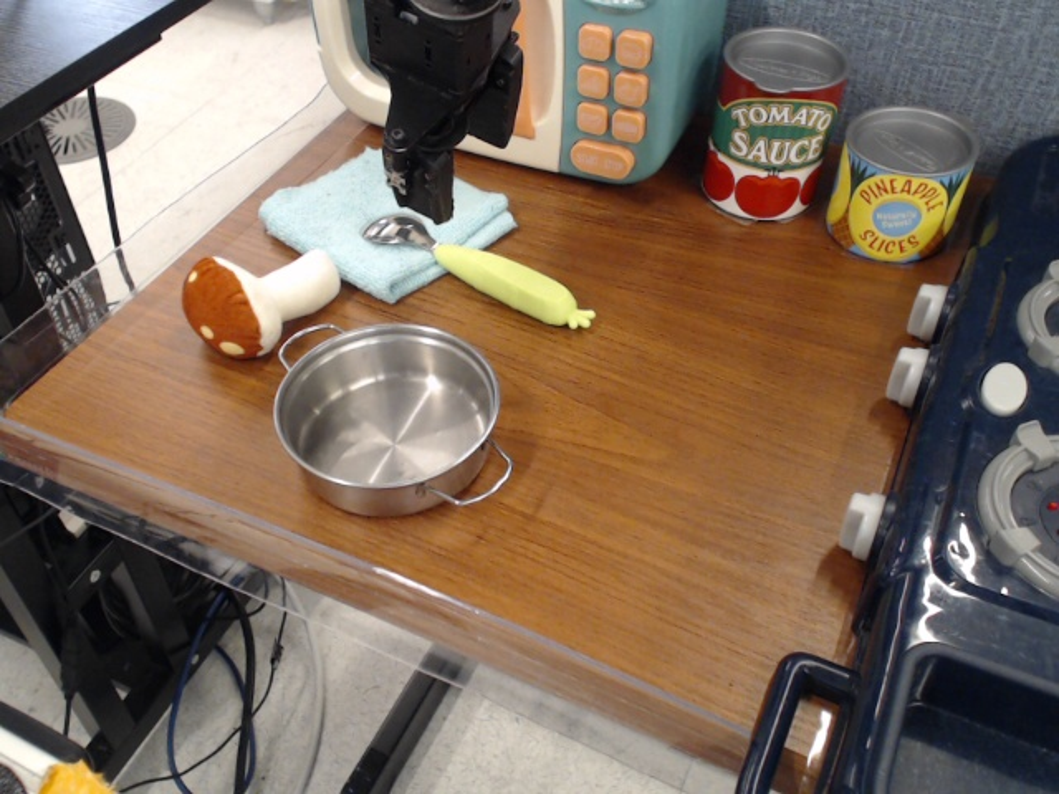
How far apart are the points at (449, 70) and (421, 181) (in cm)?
4.9
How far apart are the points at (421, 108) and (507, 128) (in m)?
0.08
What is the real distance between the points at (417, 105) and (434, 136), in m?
0.02
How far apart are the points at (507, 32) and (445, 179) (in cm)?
7.2
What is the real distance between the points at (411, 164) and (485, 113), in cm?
7.4
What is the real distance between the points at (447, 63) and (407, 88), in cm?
2.4
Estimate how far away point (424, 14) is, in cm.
38.5
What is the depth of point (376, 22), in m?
0.41
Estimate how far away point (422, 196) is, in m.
0.46
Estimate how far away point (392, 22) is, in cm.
40.5
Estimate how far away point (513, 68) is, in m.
0.46
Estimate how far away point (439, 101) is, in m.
0.42
